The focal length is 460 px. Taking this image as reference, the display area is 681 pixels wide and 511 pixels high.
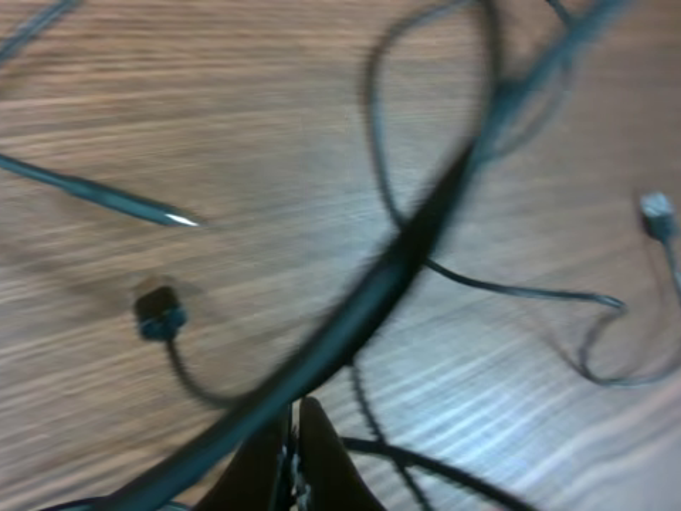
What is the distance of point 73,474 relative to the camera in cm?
14.5

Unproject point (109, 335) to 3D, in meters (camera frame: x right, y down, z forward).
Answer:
(-0.079, 0.028, 0.151)

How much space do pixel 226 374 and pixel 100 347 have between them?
47 mm

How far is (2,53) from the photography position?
0.448ft

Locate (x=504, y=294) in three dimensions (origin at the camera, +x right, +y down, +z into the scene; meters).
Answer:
(0.086, 0.021, 0.251)

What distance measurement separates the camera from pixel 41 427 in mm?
140

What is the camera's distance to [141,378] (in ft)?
0.513

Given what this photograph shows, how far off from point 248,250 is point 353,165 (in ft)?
0.203

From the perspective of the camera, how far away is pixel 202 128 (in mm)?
170

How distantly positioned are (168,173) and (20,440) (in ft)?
0.330

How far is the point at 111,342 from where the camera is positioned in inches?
5.97

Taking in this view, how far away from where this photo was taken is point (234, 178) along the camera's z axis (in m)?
0.176

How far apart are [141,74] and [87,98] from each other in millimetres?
21

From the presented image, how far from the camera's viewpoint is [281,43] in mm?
187

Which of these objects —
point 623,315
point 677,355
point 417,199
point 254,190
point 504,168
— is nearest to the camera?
point 254,190

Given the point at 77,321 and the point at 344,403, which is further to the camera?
the point at 344,403

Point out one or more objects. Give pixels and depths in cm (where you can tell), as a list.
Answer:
- small dark plug (159, 312): 16.0 cm
- pale connector (659, 213): 32.6 cm
- cables (414, 244)

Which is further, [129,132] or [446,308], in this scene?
[446,308]
